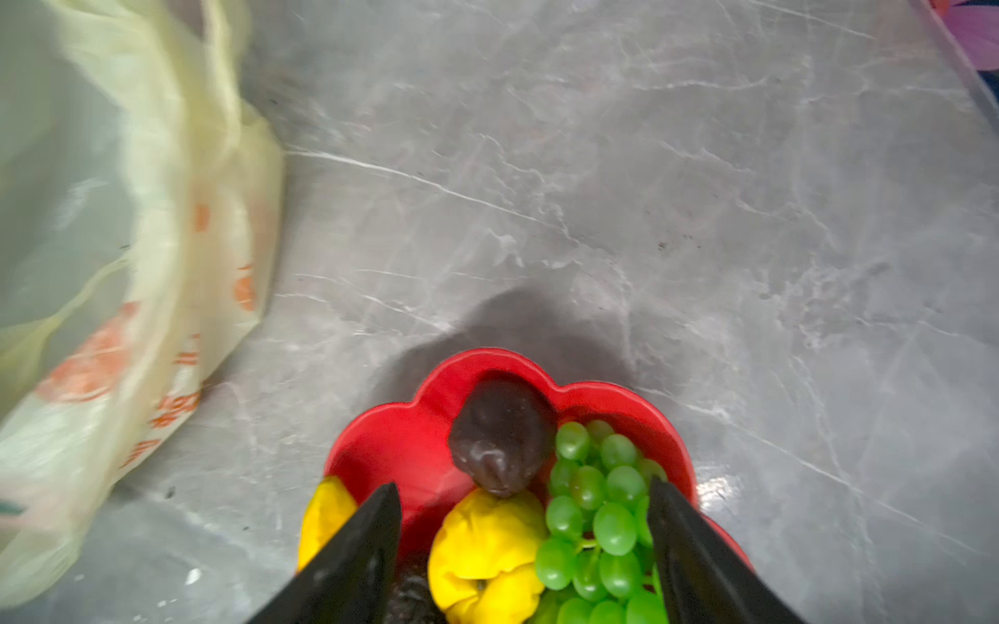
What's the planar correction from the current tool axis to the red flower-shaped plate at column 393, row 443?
8.0cm left / 8.9cm down.
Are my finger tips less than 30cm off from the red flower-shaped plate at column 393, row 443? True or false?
True.
